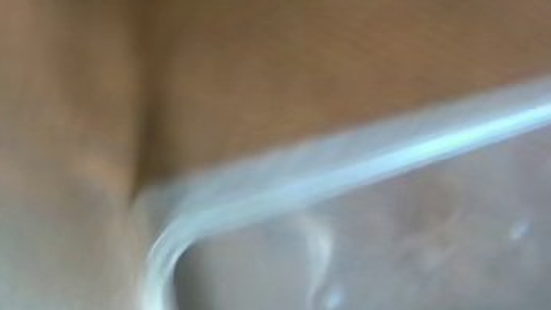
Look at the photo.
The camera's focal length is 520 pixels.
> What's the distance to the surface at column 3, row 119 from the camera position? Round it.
19 cm
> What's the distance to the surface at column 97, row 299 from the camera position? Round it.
21 cm
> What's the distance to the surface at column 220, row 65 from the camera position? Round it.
22 cm
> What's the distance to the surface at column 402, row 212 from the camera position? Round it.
27 cm
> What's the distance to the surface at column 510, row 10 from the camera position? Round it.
29 cm
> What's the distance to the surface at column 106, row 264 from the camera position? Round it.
21 cm
